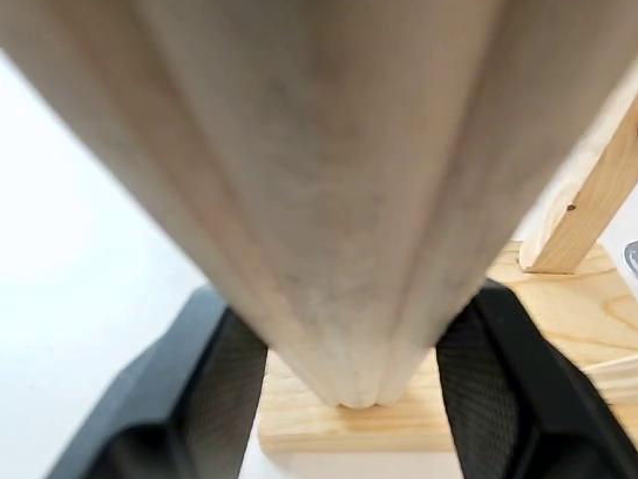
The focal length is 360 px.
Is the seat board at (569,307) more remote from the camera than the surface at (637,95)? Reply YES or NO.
YES
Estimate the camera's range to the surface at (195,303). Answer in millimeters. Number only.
69
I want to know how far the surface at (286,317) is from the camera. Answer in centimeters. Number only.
6.7
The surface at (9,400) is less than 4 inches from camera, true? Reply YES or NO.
NO
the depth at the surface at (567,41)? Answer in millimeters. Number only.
36
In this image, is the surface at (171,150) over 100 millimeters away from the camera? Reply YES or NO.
NO
